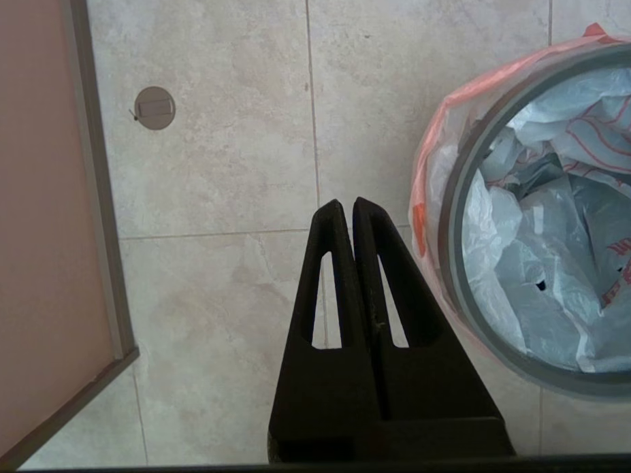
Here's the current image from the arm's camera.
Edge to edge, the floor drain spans 6.1 cm.
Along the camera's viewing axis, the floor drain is 62.6 cm out.
